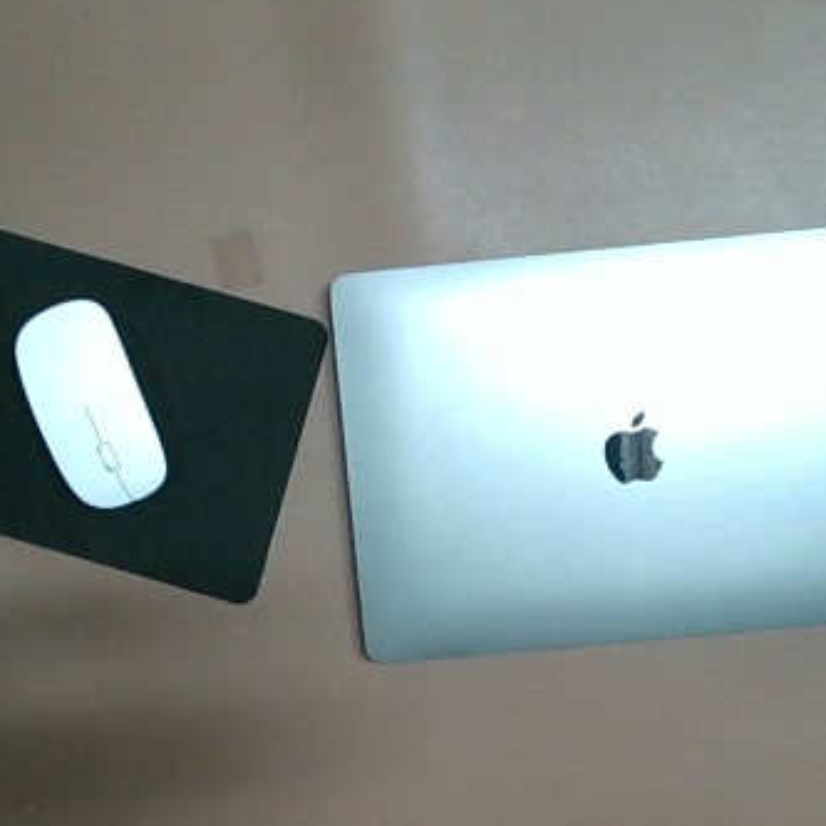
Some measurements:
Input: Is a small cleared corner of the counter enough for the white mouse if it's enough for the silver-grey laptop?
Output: yes
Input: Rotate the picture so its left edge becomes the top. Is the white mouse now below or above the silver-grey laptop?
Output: above
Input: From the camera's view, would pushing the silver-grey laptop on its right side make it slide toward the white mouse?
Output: yes
